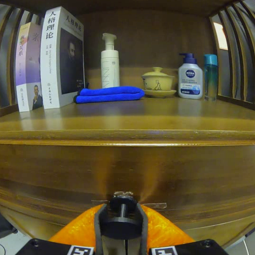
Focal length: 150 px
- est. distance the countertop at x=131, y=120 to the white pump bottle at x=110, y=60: 24.9 cm
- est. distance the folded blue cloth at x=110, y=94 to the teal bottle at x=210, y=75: 24.3 cm
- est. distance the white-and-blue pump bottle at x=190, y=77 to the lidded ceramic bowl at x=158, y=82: 8.7 cm
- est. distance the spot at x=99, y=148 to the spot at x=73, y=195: 6.9 cm
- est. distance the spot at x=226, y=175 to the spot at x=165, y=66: 39.4 cm
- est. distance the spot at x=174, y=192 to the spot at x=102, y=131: 9.0 cm
